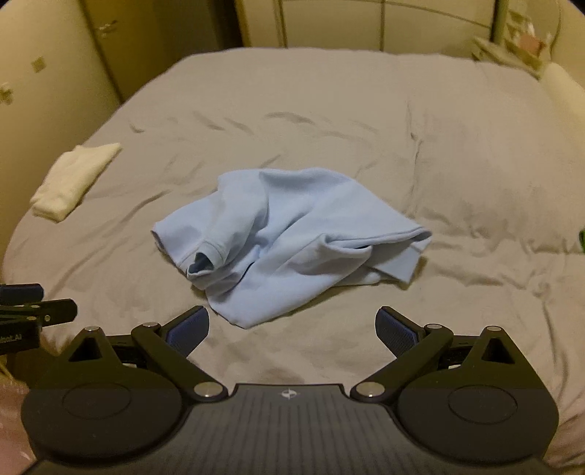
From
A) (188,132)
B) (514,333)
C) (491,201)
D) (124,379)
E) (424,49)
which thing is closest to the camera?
(124,379)

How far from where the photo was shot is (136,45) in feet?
4.183

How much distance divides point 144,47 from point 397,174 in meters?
1.982

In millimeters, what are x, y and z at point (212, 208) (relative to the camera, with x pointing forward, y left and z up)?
(457, 130, 72)

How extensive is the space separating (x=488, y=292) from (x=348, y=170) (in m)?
0.377

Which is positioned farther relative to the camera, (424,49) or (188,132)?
(424,49)

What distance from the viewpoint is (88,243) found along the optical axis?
494 mm

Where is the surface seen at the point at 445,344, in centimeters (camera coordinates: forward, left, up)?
(7.4, -5.2, -3.1)

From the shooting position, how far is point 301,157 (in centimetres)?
58.7

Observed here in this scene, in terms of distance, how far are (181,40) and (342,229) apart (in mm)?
2254

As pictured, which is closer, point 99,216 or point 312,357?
point 312,357

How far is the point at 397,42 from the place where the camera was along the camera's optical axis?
139.6cm

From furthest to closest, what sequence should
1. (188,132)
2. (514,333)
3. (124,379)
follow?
(188,132), (514,333), (124,379)

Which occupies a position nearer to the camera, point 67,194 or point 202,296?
point 202,296

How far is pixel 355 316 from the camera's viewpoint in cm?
38.2

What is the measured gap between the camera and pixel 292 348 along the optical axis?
359 millimetres

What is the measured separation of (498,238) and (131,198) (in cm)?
82.0

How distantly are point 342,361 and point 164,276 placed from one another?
0.319m

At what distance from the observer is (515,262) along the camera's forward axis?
412 mm

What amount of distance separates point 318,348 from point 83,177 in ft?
2.437

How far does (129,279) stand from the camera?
0.434 metres

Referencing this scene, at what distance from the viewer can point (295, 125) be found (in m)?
0.655

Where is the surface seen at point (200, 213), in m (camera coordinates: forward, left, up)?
(0.455, 0.150, 0.064)
